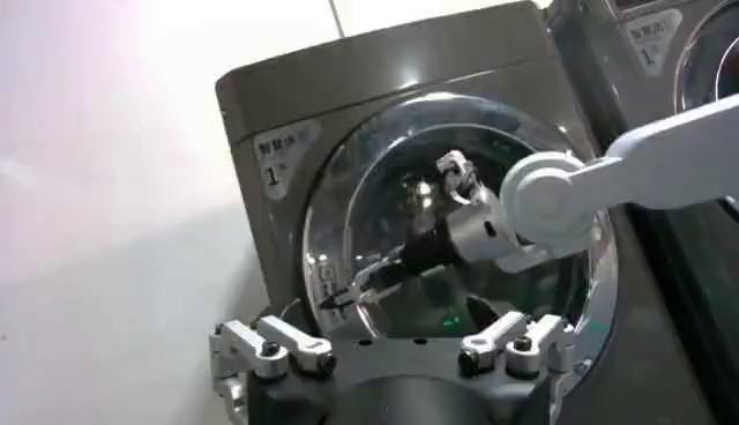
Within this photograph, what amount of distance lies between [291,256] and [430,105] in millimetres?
349

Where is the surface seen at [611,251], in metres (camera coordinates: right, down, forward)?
(0.431, 0.060, 0.678)

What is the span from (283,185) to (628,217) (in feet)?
2.178

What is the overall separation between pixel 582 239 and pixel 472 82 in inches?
17.68

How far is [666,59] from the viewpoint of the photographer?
2.583 ft

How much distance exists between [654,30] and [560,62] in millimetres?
228

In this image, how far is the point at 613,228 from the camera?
2.338ft

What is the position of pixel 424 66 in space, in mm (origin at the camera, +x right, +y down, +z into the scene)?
(101, -284, 715)

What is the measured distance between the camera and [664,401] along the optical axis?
680mm

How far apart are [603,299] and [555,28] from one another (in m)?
0.602

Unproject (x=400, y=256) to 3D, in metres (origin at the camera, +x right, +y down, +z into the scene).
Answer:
(0.035, 0.046, 0.450)

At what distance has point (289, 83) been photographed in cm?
66.7

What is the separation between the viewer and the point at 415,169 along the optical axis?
2.284 ft

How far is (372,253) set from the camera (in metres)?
0.668

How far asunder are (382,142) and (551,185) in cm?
34.4

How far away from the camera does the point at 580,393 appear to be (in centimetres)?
65.7

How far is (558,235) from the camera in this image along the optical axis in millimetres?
369

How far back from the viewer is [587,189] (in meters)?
0.347
